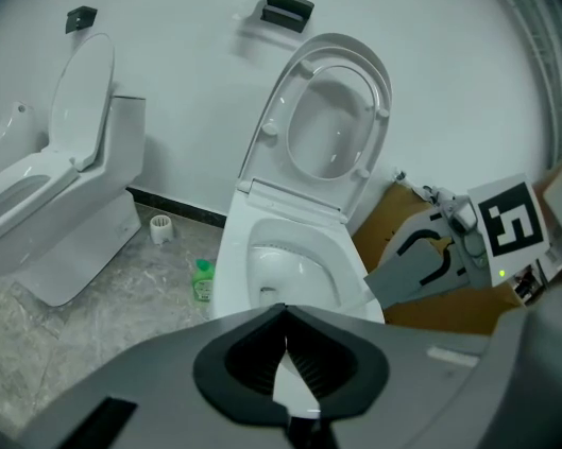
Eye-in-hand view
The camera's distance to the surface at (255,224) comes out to 37.3 cm.
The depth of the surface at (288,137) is 38.2 cm.
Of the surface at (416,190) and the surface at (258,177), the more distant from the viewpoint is the surface at (416,190).
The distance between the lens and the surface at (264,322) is 8.1 cm.
